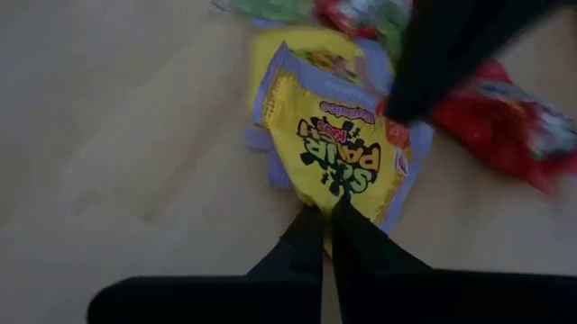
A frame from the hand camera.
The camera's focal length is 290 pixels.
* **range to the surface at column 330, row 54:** 15.0 centimetres.
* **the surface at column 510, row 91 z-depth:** 14.8 centimetres.
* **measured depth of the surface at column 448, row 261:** 11.6 centimetres.
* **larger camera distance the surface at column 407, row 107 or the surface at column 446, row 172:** The surface at column 446, row 172.
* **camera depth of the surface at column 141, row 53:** 14.8 centimetres.
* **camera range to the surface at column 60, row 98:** 13.0 centimetres.
